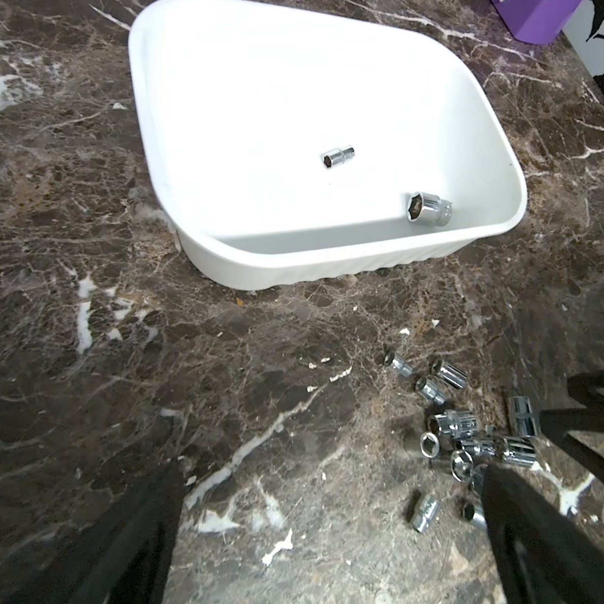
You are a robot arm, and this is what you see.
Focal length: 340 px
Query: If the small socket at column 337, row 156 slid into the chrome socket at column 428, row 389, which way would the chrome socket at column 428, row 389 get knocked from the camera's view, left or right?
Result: right
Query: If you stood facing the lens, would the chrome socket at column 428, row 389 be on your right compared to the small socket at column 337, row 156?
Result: no
